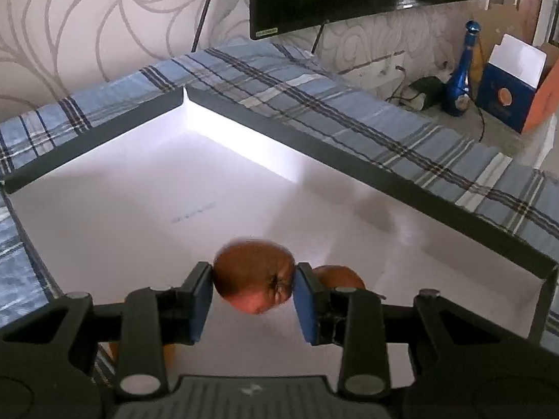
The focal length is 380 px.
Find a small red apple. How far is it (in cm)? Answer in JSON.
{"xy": [253, 273], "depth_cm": 13.6}
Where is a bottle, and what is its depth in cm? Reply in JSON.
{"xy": [456, 98], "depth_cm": 105.2}
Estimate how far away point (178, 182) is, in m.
0.27
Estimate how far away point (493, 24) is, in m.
1.10
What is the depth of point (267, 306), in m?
0.14
